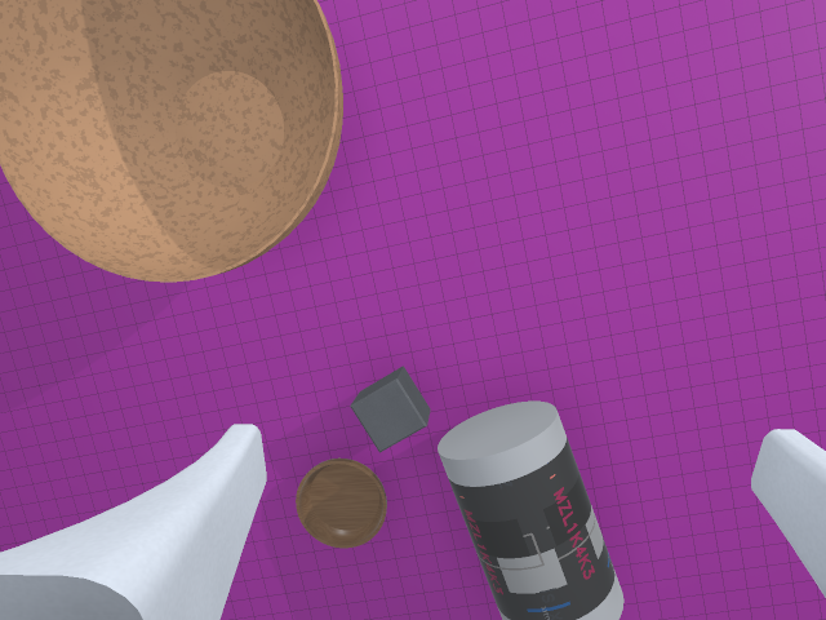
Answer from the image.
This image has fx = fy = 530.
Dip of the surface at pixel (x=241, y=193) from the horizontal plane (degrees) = 36
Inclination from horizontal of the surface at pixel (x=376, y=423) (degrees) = 0
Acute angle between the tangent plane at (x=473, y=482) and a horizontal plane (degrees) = 33
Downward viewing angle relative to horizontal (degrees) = 81
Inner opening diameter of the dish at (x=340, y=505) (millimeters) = 53
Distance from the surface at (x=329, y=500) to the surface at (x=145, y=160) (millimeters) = 236
